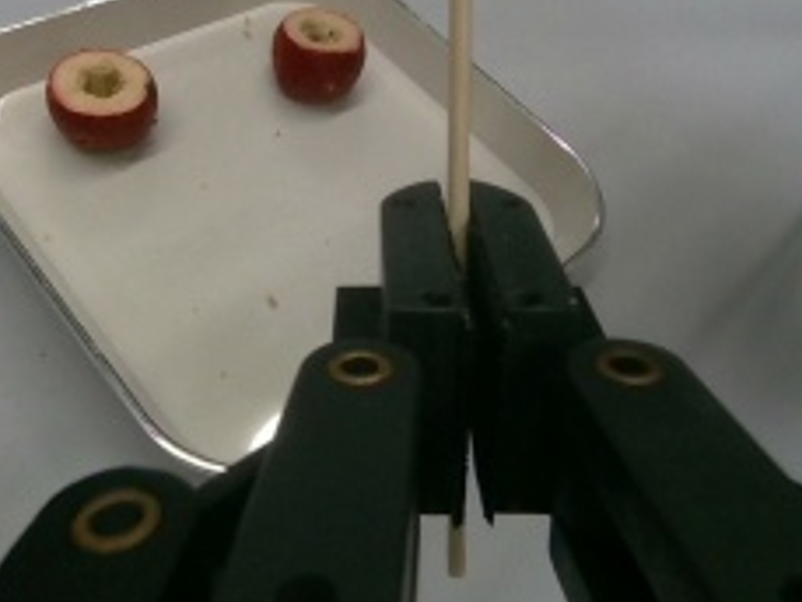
Suppose the image is cut in two down the middle and only the right piece is saved. Is the part of the tray at [194, 239] in the saved piece?
Answer: no
To bring the tray at [194, 239] to the middle of the view, should the image content be dragged right or left?
Answer: right
